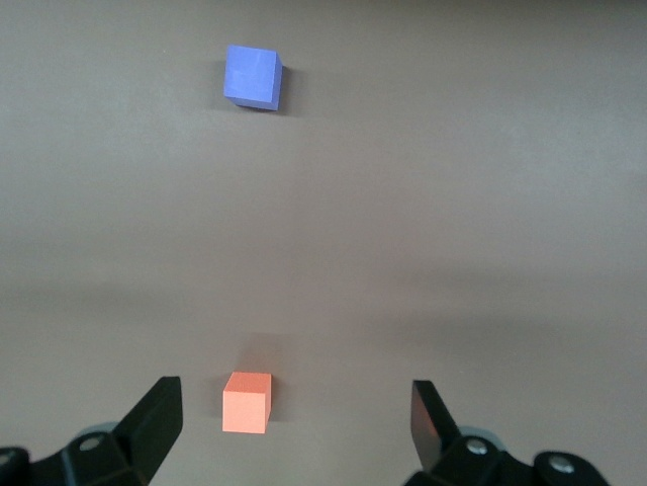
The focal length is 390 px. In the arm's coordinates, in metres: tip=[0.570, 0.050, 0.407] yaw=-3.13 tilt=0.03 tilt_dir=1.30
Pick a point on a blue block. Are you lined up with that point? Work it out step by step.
Blue block: at (253, 70)
Where the gripper would land: (318, 244)
Gap right in the image ≈ -0.074 m
Gap up in the image ≈ 0.223 m
Image right, in the arm's axes = (cos(yaw), sin(yaw)) = (cos(-3.13), sin(-3.13)) = (-1.000, -0.012)
Image up, in the arm's axes = (-sin(yaw), cos(yaw)) = (0.012, -1.000)
Move = gap right × image right + gap up × image up = -0.074 × (-1.000, -0.012) + 0.223 × (0.012, -1.000) = (0.077, -0.222) m
Target = tip + move = (0.570, 0.050) + (0.077, -0.222) = (0.647, -0.172) m
Distance to move = √(0.077² + (-0.222)²) = 0.235 m
Lined up (within 0.02 m)? 0.235 ≥ 0.02, so no
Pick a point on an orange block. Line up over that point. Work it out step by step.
Orange block: at (248, 390)
Where the gripper would land: (318, 244)
Gap right in the image ≈ -0.102 m
Gap up in the image ≈ -0.205 m
Image right, in the arm's axes = (cos(yaw), sin(yaw)) = (cos(-3.13), sin(-3.13)) = (-1.000, -0.012)
Image up, in the arm's axes = (-sin(yaw), cos(yaw)) = (0.012, -1.000)
Move = gap right × image right + gap up × image up = -0.102 × (-1.000, -0.012) + (-0.205) × (0.012, -1.000) = (0.100, 0.206) m
Target = tip + move = (0.570, 0.050) + (0.100, 0.206) = (0.670, 0.256) m
Distance to move = √(0.100² + 0.206²) = 0.229 m
Lined up already (within 0.02 m)? 0.229 ≥ 0.02, so no
